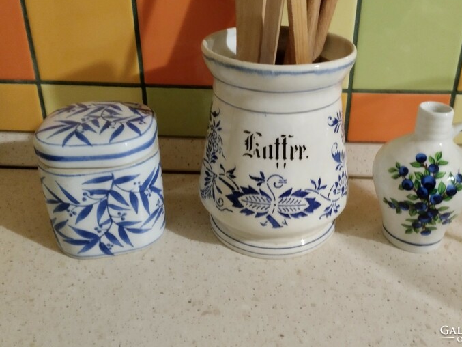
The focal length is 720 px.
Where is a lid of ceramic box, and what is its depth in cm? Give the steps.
Location: (95, 134)
Edges: (34, 143), (155, 128)
Size in the image = sqrt((155 - 34)**2 + (143 - 128)**2) = 122 px
Physical size ~ 9.7 cm
Depth = focal length * physical size / size in the image = 720 * 9.7 / 122 = 57.2 cm
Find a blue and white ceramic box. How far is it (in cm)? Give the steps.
Location: (101, 177)
Edges: (91, 102), (113, 255)
Size in the image = sqrt((113 - 91)**2 + (255 - 102)**2) = 155 px
Physical size ~ 12.4 cm
Depth = focal length * physical size / size in the image = 720 * 12.4 / 155 = 57.6 cm
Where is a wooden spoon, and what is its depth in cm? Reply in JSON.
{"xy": [296, 7], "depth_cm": 52.2}
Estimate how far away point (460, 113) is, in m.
0.692
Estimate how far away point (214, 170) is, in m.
0.581
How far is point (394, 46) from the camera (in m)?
0.658
